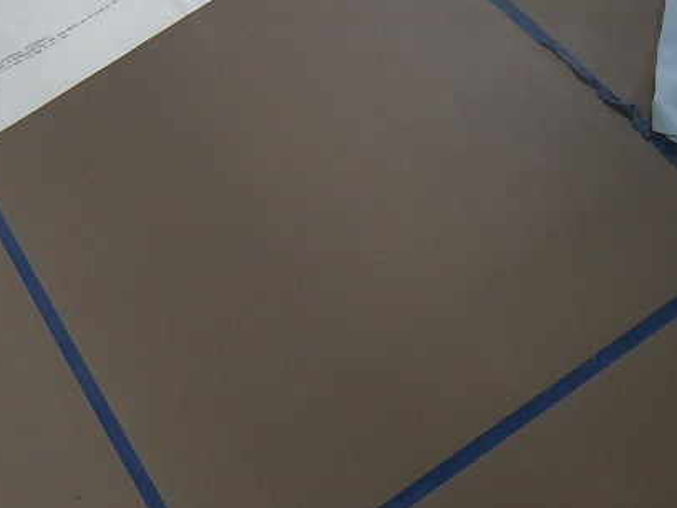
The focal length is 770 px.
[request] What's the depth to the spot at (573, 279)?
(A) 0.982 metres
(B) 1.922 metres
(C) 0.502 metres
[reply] C
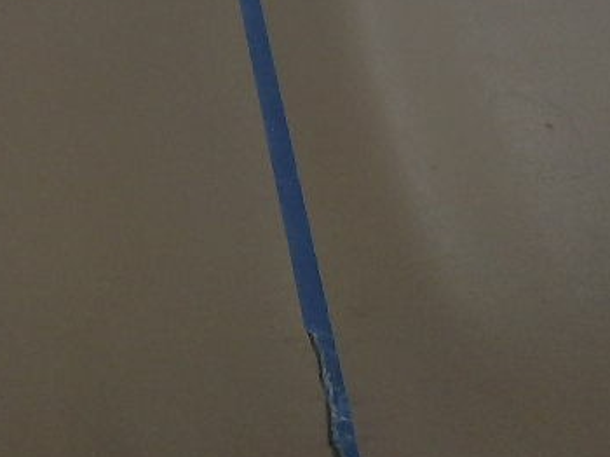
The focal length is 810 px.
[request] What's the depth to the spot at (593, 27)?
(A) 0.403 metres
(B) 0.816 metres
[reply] A
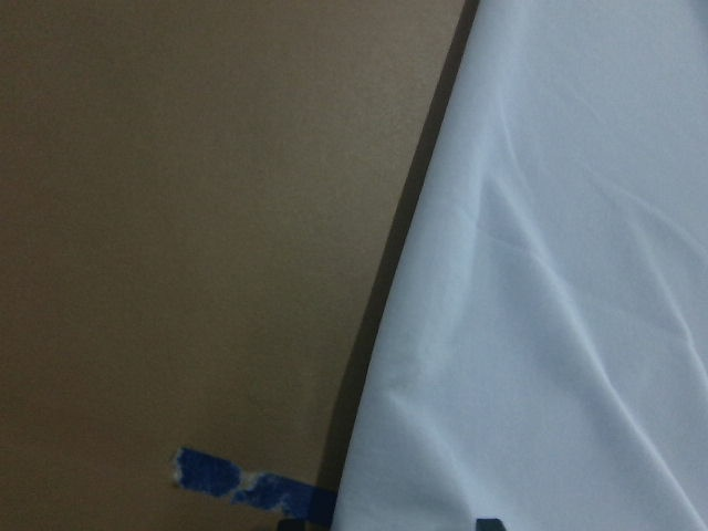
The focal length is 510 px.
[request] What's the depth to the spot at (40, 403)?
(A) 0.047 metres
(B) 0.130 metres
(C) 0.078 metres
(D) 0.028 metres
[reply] B
